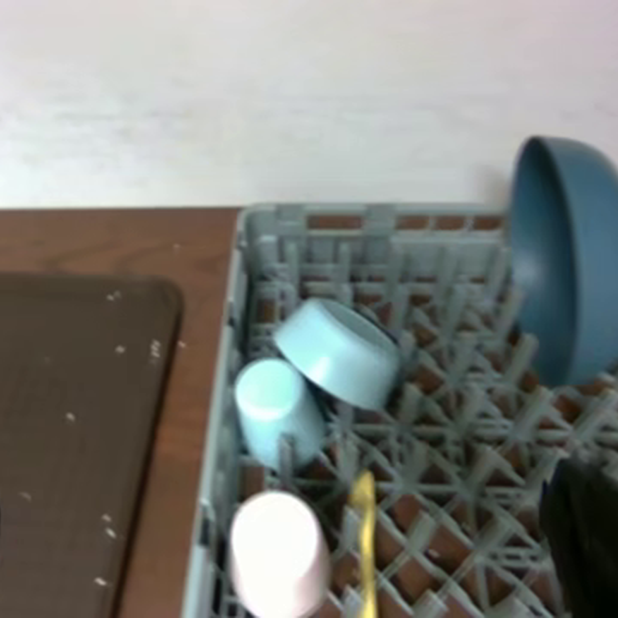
Depth-wise, along the approach, the light-blue bowl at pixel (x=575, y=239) lies in front of the fingers by 27.2 centimeters.
Taken left-right from the claw, the light-blue bowl is located 20.2 centimeters right.
